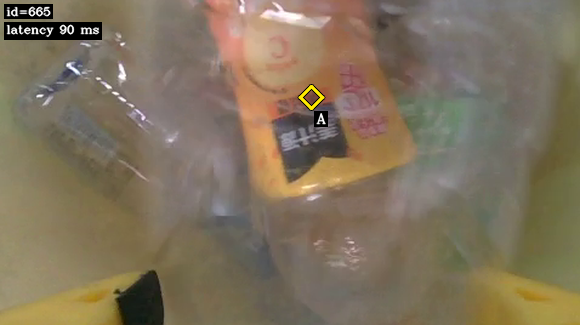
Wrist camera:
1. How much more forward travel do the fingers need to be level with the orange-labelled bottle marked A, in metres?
0.036 m
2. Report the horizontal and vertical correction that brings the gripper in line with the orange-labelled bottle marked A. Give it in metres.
0.000 m left, then 0.026 m up
